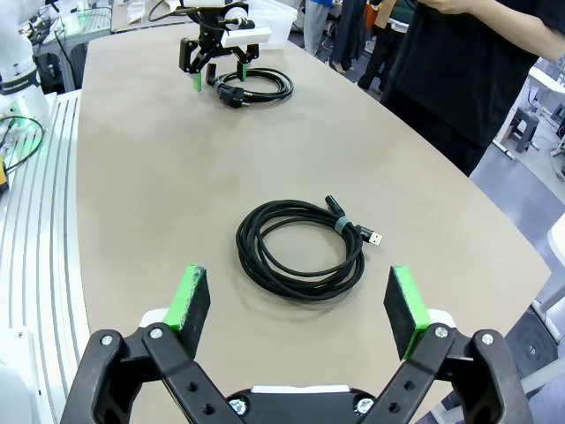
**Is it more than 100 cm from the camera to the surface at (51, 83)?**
yep

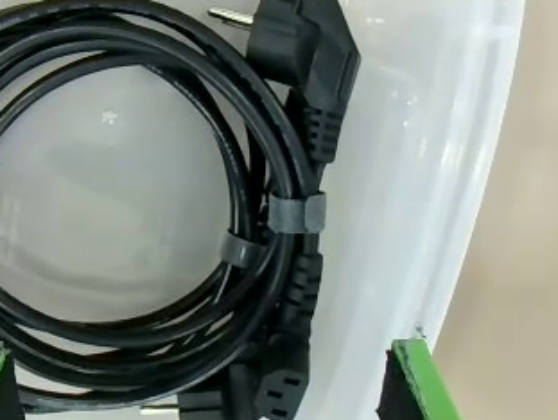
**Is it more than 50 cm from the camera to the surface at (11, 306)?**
nope

